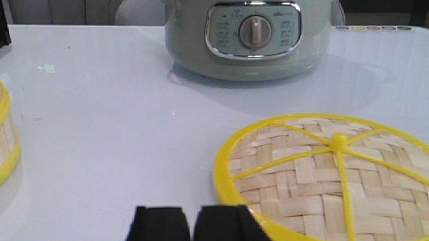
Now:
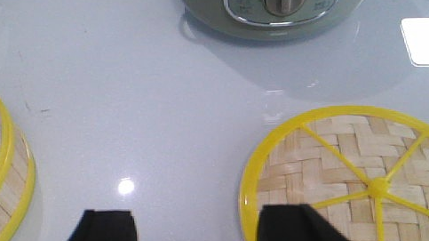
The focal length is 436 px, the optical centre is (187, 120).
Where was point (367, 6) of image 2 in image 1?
[328, 69]
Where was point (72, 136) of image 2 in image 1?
[60, 135]
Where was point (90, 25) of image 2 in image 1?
[88, 73]
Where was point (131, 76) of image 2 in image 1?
[121, 102]
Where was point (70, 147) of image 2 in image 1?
[57, 141]
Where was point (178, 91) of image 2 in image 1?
[162, 110]
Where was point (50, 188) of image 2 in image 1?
[32, 166]
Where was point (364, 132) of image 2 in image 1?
[326, 123]
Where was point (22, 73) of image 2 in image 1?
[22, 98]
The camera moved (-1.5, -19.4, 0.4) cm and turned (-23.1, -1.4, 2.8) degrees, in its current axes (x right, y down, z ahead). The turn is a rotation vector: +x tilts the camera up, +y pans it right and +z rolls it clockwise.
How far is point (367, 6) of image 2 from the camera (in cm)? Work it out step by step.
Match in image 1: (328, 69)
Lens distortion: small
Without the rotation = (328, 69) rotated by (23.1, 1.4, -2.8) degrees = (354, -140)
Disparity in y = -140 - 6 = -146 px
Pixels from centre = -140 - 120 = -260 px
Depth = (focal length · move down - pixels from centre · move ahead) / disparity = (436 · (-19.4) - (-260) · 0.4) / (-146) = (-8458.4 - (-104)) / (-146) = -8354.4 / (-146) = 57.2 cm
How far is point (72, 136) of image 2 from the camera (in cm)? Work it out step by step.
Match in image 1: (60, 135)
Lens distortion: small
Without the rotation = (60, 135) rotated by (23.1, 1.4, -2.8) degrees = (60, -41)
Disparity in y = -41 - 136 = -177 px
Pixels from centre = -41 - 120 = -161 px
Depth = (focal length · move down - pixels from centre · move ahead) / disparity = (436 · (-19.4) - (-161) · 0.4) / (-177) = (-8458.4 - (-64.4)) / (-177) = -8394 / (-177) = 47.4 cm
